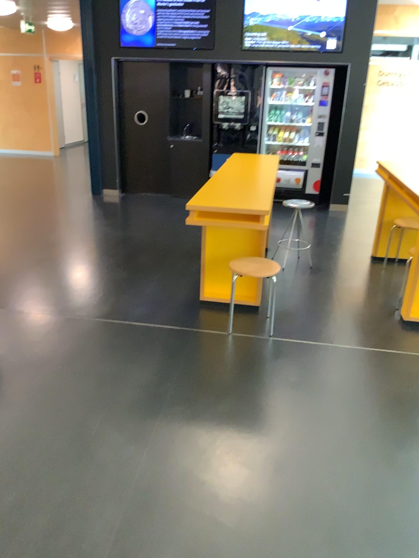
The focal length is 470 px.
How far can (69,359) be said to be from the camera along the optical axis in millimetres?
2795

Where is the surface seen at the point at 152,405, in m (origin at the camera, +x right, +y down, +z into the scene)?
(-0.29, 0.69, 2.43)

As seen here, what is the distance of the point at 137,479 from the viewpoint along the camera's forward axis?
197 cm

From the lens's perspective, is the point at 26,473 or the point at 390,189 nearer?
the point at 26,473

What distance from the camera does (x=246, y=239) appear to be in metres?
3.38

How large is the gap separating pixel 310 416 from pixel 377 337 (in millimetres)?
1040

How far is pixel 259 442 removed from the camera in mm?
2197

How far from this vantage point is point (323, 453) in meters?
2.14

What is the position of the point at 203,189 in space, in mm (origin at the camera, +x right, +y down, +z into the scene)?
(-40, -586, 3275)

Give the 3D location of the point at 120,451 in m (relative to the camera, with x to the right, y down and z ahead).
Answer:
(-0.40, 0.81, 2.11)

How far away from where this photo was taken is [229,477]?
200 centimetres

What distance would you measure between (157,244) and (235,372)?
7.79 feet

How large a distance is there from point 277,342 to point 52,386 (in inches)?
56.2

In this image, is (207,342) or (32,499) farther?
(207,342)

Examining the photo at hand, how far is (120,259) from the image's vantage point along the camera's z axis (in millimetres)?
4391

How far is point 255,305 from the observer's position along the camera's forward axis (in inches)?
141

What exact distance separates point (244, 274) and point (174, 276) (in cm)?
96

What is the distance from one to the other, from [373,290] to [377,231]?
0.81 meters

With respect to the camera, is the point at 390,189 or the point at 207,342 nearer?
the point at 207,342

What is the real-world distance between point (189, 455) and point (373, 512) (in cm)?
79

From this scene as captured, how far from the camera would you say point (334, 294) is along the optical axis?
3.82 meters

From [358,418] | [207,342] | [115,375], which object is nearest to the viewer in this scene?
[358,418]

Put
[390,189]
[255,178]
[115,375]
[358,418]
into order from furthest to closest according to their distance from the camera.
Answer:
[390,189], [255,178], [115,375], [358,418]
